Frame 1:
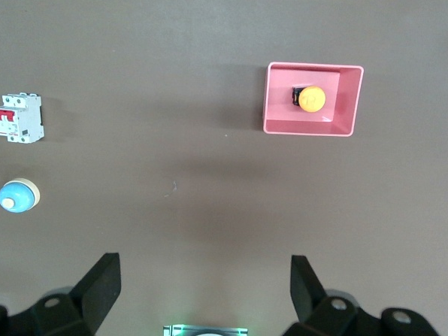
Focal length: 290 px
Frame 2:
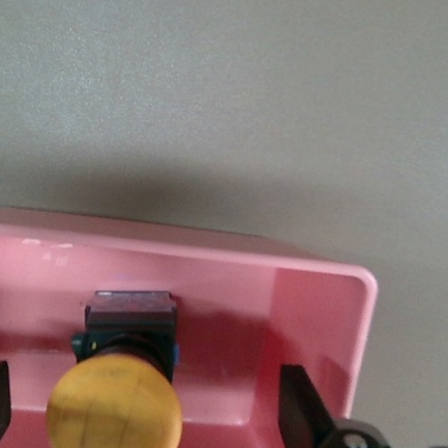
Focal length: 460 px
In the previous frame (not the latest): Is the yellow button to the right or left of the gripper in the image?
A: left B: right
B: right
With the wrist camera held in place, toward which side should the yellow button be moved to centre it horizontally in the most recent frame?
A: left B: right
B: right
